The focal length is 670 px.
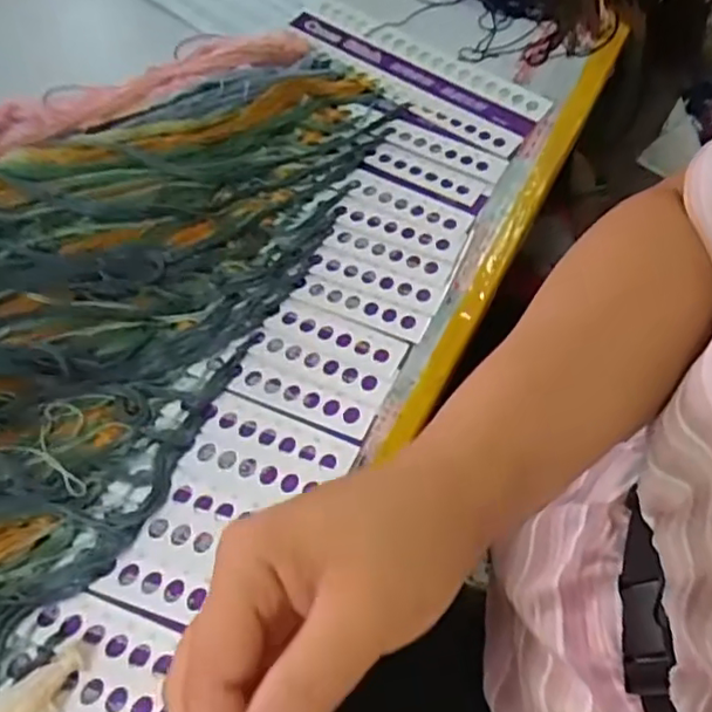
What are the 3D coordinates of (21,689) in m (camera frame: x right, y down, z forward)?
(-0.155, 0.157, 0.338)

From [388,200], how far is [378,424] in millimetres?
181

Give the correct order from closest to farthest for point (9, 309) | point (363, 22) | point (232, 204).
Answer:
point (9, 309) < point (232, 204) < point (363, 22)

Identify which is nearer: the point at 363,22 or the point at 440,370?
the point at 440,370

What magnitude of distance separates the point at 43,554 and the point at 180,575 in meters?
0.07

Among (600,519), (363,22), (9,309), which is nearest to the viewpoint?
(600,519)

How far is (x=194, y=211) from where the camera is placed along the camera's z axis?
18.77 inches

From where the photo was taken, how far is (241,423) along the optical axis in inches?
16.52

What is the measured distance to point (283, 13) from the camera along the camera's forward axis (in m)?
0.62

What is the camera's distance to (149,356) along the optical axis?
433mm

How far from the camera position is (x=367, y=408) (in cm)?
42.0

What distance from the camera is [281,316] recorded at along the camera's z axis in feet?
1.50

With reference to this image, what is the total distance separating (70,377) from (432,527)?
0.28 m

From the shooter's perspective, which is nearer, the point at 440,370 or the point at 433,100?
the point at 440,370

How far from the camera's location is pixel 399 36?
598mm

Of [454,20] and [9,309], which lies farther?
[454,20]

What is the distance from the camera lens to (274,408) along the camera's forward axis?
42.2cm

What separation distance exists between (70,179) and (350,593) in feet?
1.19

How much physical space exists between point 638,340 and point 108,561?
297 mm

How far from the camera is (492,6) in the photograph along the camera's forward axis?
615 mm

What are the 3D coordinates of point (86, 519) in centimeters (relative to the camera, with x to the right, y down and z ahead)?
(-14.5, 8.9, 38.8)

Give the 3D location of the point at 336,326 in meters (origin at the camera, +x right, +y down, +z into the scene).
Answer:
(-0.011, -0.019, 0.449)

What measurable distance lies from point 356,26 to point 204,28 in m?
0.13
